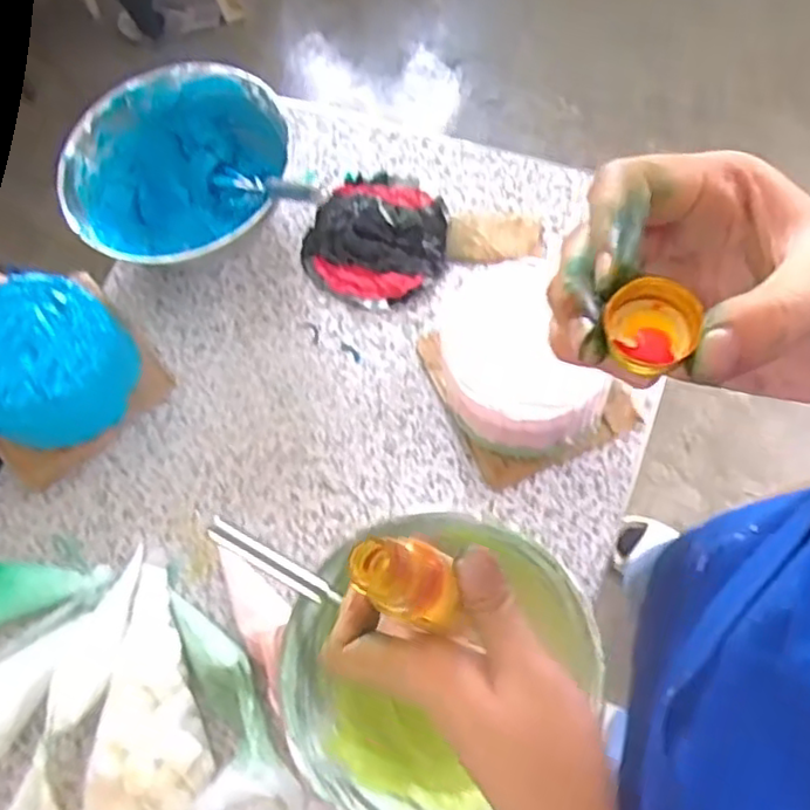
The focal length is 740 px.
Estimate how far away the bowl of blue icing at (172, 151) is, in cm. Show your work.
Edge pixels: (58, 160), (289, 160)
True size ≈ 24.2 cm
Size in the image = 289 − 58 = 231 px
Distance = focal length × true size ÷ size in the image = 740 × 24.2 ÷ 231 = 77.5 cm
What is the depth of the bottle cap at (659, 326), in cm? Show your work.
Edge pixels: (601, 322), (704, 322)
True size ≈ 2.6 cm
Size in the image = 704 − 601 = 103 px
Distance = focal length × true size ÷ size in the image = 740 × 2.6 ÷ 103 = 18.7 cm
